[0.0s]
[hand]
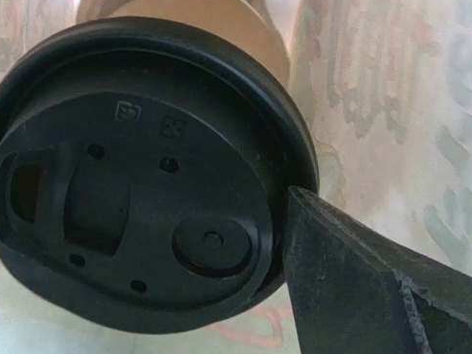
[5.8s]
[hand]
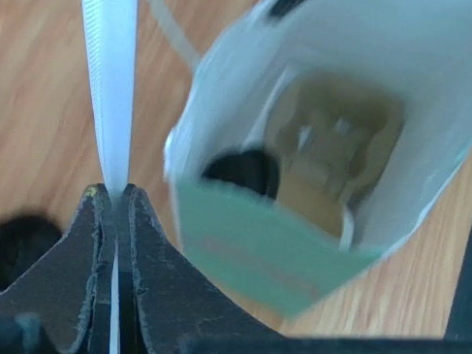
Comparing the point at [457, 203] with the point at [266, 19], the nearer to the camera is the point at [266, 19].
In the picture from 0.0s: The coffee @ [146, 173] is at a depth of 14.2 cm.
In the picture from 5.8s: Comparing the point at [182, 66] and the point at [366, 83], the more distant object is the point at [182, 66].
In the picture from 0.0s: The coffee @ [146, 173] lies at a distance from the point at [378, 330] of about 6.2 cm.
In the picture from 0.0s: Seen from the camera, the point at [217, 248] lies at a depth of 14.9 cm.
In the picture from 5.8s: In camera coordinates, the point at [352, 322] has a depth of 56.8 cm.
